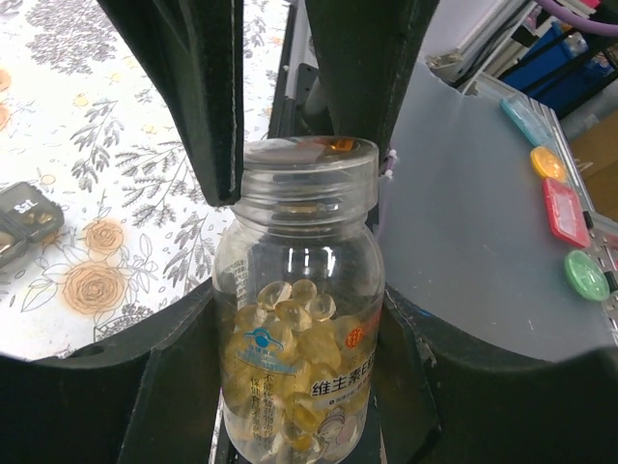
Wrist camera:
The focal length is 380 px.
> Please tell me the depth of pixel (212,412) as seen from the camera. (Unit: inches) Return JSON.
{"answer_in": 4.6}
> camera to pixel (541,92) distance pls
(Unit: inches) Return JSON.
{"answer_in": 85.4}
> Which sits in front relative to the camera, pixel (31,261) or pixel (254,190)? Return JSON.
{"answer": "pixel (254,190)"}
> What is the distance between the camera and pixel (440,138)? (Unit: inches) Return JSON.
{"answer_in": 22.0}
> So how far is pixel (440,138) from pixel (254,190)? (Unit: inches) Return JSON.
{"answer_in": 21.1}
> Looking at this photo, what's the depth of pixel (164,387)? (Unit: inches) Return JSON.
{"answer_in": 3.0}
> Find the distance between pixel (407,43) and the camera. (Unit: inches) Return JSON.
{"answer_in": 3.6}
